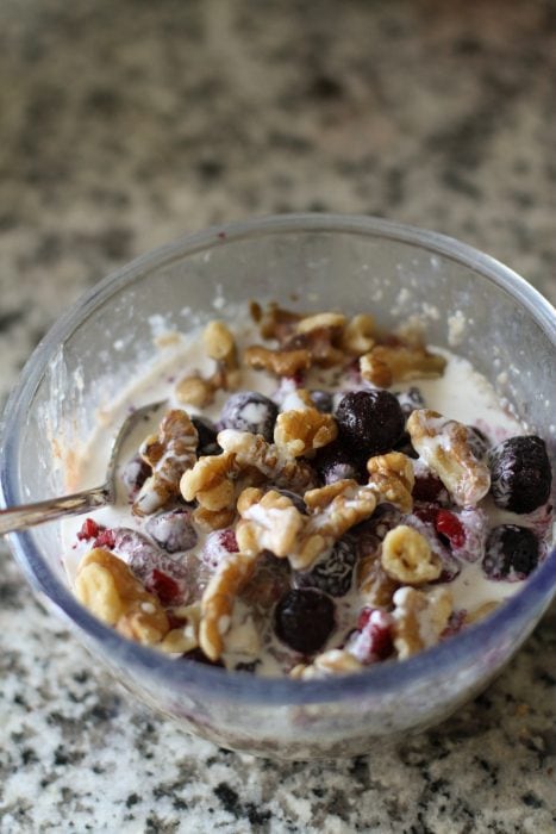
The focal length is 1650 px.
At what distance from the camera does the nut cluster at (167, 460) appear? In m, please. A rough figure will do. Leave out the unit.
0.39
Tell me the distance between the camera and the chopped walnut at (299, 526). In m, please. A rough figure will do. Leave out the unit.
0.36
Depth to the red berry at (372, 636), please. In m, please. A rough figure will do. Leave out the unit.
0.35
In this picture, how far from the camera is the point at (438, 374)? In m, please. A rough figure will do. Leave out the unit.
0.43
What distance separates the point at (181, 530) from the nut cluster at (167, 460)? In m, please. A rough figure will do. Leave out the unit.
0.02
